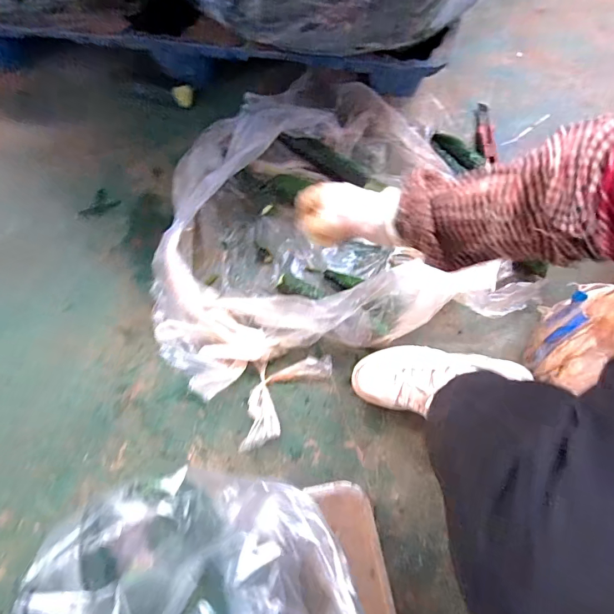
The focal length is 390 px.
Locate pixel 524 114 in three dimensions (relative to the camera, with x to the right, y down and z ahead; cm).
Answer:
(43.3, -38.3, 78.5)

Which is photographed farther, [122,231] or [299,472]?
[122,231]

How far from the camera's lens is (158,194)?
76.4 cm

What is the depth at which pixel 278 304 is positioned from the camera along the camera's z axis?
0.614 metres

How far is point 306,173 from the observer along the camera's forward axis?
2.386 ft

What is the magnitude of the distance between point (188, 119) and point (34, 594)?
0.796 m

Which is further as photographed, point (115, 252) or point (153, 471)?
point (115, 252)

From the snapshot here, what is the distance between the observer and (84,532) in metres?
0.416

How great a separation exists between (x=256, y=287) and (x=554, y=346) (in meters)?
0.462

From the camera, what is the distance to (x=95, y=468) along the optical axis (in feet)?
1.987

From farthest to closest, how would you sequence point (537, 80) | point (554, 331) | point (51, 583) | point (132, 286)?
point (537, 80) → point (132, 286) → point (554, 331) → point (51, 583)

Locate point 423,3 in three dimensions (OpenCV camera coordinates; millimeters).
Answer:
(152, -395, 514)

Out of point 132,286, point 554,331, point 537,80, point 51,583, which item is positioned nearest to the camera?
point 51,583

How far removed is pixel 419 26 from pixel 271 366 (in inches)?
21.48

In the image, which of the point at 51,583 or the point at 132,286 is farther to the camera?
the point at 132,286

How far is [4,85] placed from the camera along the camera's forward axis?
86.3 centimetres

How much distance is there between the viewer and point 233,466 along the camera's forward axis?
1.951ft

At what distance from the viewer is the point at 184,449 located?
61.3cm

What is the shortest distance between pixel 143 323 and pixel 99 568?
0.365 m

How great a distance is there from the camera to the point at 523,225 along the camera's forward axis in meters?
0.334

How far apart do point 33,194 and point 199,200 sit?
0.379 meters

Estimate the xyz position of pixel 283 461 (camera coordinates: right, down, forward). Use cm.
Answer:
(-3.5, 23.5, 60.1)

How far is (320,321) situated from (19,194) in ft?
2.104
